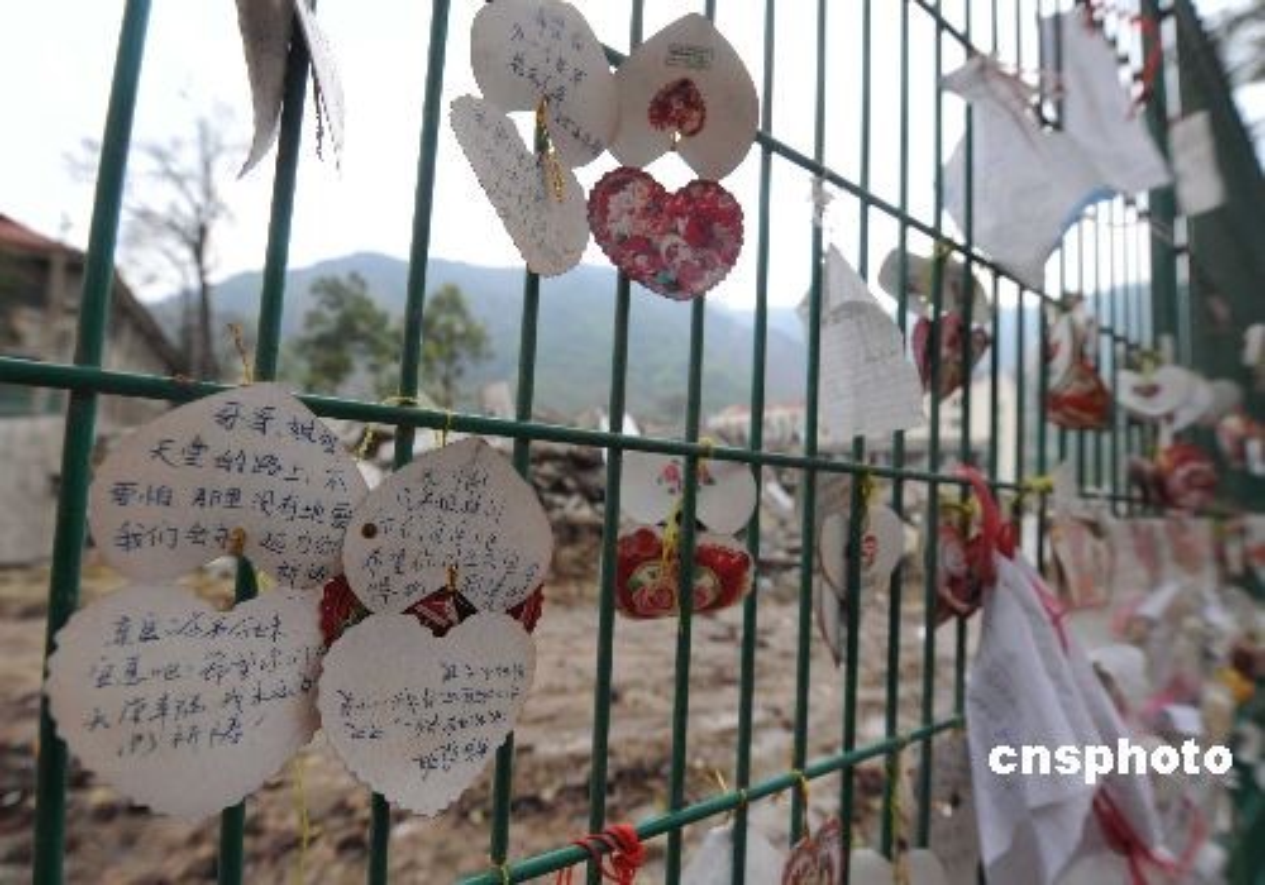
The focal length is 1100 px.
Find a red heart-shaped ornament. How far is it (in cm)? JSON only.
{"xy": [666, 231], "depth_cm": 59.9}
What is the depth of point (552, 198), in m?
0.538
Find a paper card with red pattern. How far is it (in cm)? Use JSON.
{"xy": [686, 99], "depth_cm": 60.2}
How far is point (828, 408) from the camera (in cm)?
78.4
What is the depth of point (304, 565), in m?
0.447
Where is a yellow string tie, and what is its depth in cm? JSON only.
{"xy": [550, 155], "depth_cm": 53.6}
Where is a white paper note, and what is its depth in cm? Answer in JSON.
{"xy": [228, 489], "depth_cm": 42.4}
